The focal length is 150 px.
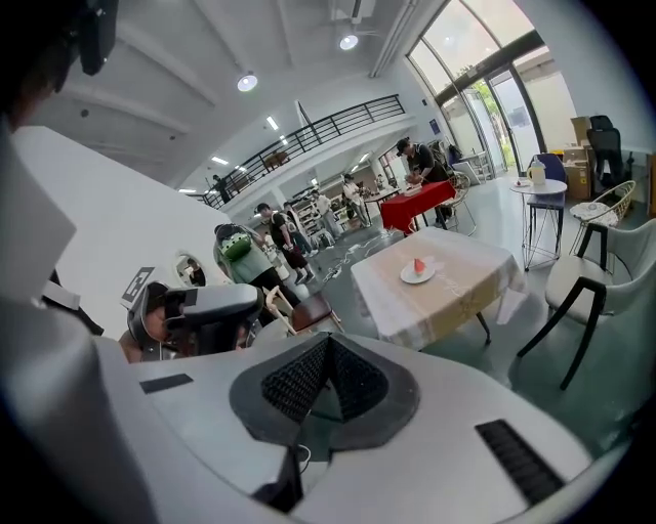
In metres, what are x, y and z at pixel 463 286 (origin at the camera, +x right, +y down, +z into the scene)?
(0.472, 0.107, 0.442)

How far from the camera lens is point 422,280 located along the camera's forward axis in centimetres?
58.2

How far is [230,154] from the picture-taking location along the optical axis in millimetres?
5315

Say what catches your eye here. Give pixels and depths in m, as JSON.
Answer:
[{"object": "watermelon", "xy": [418, 267], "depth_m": 0.621}, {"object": "table", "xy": [455, 302], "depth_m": 0.421}]

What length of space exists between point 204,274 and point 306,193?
3906mm

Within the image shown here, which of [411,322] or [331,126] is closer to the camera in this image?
[411,322]

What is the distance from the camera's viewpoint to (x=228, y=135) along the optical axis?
4.169 m

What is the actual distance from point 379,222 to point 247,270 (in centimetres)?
365.6

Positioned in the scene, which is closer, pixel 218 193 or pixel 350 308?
pixel 350 308

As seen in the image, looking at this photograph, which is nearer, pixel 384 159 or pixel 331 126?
pixel 331 126

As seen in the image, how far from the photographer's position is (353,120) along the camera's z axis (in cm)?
402.4

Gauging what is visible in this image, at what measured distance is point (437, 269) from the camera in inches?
23.26

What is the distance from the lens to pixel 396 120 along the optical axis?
3832 mm

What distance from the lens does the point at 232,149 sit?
5.158m

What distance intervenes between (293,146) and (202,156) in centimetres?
368.4

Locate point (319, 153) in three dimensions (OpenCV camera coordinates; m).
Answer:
(-0.318, -3.171, 4.265)

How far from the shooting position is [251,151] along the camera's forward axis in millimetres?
5923

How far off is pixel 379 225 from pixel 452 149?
115.80 inches
